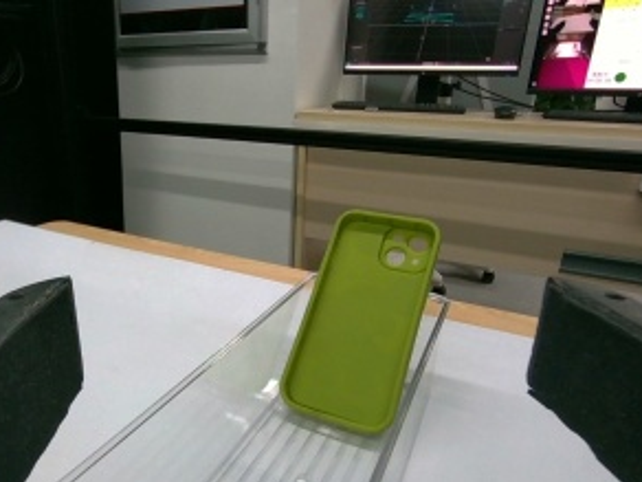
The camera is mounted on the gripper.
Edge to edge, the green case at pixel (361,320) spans 7.6 cm.
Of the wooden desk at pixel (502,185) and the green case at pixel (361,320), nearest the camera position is the green case.
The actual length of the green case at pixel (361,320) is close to 15.3 cm.
